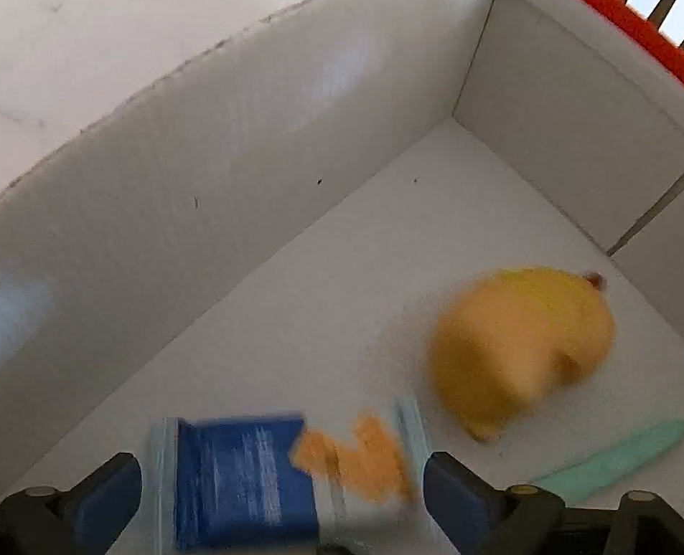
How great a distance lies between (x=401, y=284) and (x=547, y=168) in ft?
0.315

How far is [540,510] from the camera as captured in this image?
0.285ft

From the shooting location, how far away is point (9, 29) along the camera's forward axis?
0.272 meters

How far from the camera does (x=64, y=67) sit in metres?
0.260

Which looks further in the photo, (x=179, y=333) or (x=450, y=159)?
(x=450, y=159)

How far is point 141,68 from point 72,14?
8.4 centimetres

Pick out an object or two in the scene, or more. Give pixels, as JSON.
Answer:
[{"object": "blue cracker packet", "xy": [247, 485]}]

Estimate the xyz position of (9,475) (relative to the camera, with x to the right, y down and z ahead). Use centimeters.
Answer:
(-12.3, 7.2, 16.1)

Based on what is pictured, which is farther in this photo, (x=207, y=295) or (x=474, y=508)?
(x=207, y=295)

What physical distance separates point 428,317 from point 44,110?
22.2cm

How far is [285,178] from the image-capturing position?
0.633 ft

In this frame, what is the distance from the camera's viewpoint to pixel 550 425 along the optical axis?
207 millimetres

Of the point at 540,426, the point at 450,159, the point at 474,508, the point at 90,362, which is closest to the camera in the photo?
the point at 474,508

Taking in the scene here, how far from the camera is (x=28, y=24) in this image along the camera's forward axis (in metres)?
0.276

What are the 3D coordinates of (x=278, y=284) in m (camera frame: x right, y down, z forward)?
(-0.026, 0.003, 0.217)

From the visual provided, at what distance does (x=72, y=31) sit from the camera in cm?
27.4

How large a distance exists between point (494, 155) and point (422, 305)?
0.097 m

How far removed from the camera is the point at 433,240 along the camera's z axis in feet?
0.776
